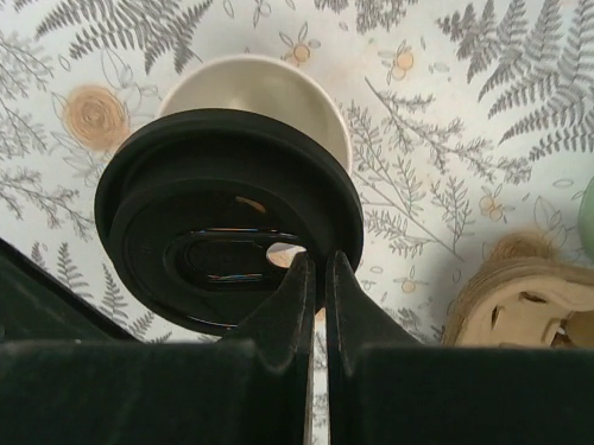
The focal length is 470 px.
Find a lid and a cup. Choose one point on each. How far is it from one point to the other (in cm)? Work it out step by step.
Lid: at (206, 188), depth ≈ 13.1 cm
Cup: at (206, 87), depth ≈ 20.6 cm
Offset in the image plane ≈ 5.1 cm
Depth offset = 20.6 - 13.1 = 7.5 cm
Straight-line distance = √(offset in the image plane² + depth offset²) = √(5.1² + 7.5²) = 9.1 cm
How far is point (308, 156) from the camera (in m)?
0.138
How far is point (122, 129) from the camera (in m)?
0.291
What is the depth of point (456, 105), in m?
0.282
